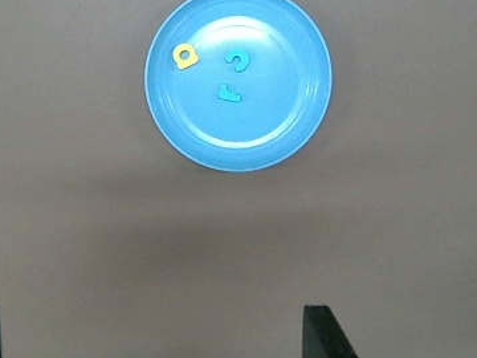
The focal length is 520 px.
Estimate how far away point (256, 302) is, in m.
0.599
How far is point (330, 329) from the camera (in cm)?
13.1
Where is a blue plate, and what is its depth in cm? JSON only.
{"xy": [239, 62], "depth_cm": 55.8}
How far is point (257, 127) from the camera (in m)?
0.566
